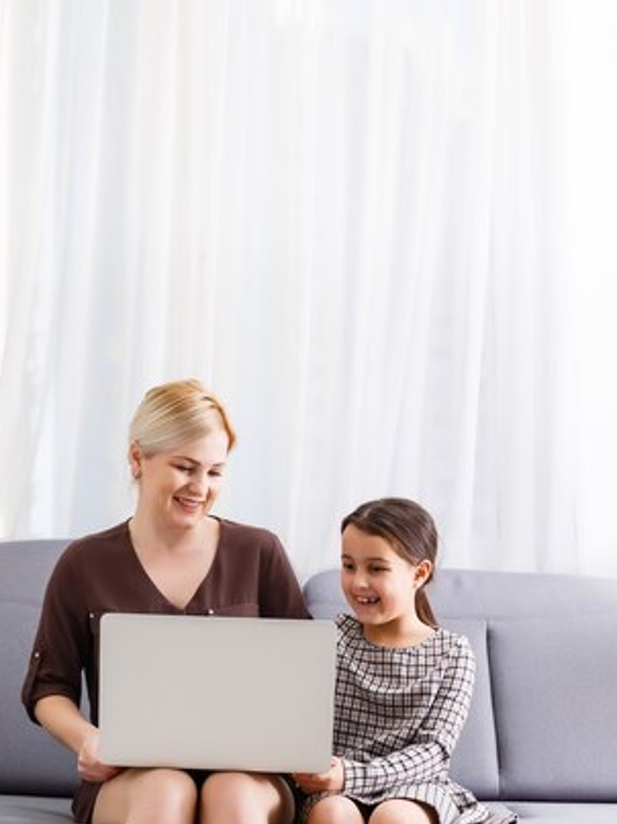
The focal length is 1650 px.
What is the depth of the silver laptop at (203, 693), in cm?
242.8
